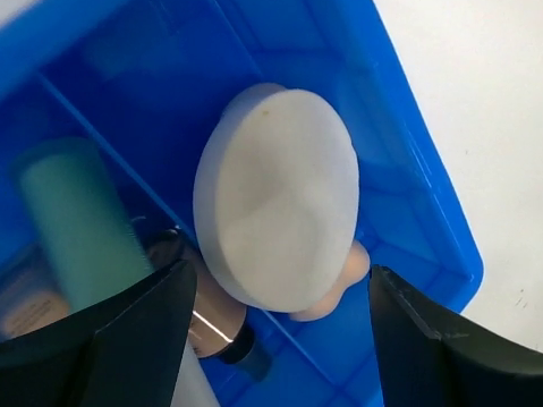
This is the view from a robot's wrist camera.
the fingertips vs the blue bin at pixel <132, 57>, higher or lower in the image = lower
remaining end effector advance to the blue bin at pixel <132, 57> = 87 mm
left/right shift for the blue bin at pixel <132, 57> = 63 mm to the left
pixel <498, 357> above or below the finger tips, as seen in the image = below
